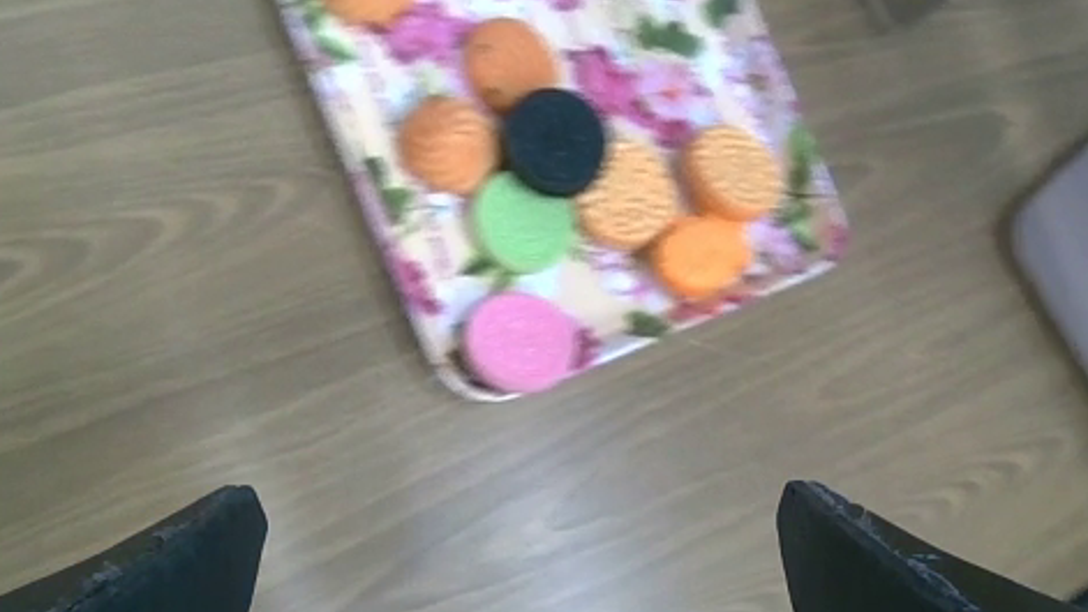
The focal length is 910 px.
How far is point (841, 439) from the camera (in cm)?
42.8
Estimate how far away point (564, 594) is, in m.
0.368
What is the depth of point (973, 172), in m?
0.484
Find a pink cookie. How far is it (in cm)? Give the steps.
Pixel: (516, 333)
Edges: (463, 341), (576, 341)
Apparent span = 576 - 463 = 113 px
Real span: about 4.6 cm
Distance from the camera = focal length * real span / apparent span = 910 * 4.6 / 113 = 37.0 cm
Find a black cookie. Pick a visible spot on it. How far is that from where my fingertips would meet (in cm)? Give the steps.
Where the fingertips would meet: at (516, 506), depth: about 14.9 cm
Black cookie: at (553, 132), depth: about 36.8 cm
Forward = object depth - fingertip depth = 36.8 - 14.9 = 21.9 cm
Right of the fingertips: about 1.2 cm
Down from the fingertips: about -12.6 cm
Distance = sqrt(forward^2 + right^2 + down^2) = sqrt(21.9^2 + 1.2^2 + (-12.6)^2) = 25.3 cm
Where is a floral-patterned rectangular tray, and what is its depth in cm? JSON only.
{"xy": [654, 28], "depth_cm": 41.9}
